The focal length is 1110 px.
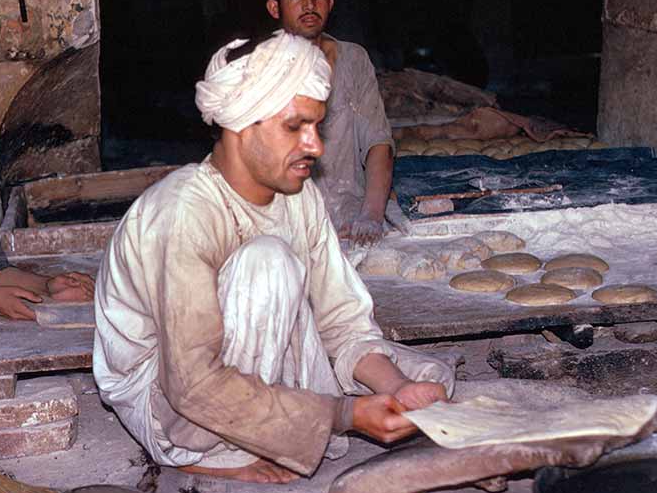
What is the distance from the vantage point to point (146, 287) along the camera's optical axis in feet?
9.85

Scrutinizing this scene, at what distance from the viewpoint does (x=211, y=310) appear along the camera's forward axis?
9.42 feet

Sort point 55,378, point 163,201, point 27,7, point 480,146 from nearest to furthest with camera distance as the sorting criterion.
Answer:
point 163,201
point 55,378
point 27,7
point 480,146

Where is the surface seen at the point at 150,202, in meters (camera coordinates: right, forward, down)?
(-0.48, 2.98, -0.12)

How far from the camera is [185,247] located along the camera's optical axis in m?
2.89

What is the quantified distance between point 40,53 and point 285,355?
9.69ft

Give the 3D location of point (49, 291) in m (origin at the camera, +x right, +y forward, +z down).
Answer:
(-1.07, 4.22, 0.17)

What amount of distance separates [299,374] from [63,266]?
1.81 meters

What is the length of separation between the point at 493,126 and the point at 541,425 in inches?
185

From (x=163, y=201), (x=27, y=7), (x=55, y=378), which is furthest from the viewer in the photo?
(x=27, y=7)

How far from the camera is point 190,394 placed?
2.86 m

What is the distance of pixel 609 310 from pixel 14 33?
318 cm

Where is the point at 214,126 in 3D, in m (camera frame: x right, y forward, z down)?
(-0.32, 3.07, -0.33)

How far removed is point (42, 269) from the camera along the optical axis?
4.60 m

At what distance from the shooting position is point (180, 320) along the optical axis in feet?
9.35

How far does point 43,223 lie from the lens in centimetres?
539

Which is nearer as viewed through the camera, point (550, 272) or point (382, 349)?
point (382, 349)

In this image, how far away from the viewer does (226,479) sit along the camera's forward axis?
3226 mm

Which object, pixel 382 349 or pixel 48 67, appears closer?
pixel 382 349

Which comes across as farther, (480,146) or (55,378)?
(480,146)

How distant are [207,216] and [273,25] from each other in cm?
782

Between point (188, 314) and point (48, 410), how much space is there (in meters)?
1.07

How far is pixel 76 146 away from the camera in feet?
19.9
